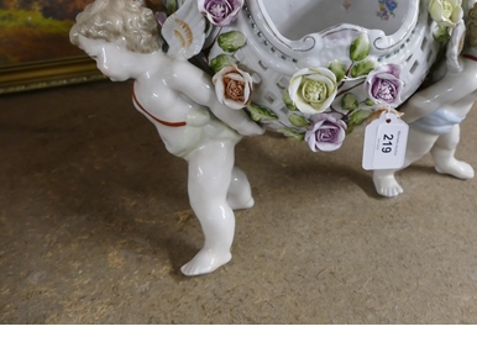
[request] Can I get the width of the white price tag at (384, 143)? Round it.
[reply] 1 inch
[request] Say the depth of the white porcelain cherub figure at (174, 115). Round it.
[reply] 22 inches
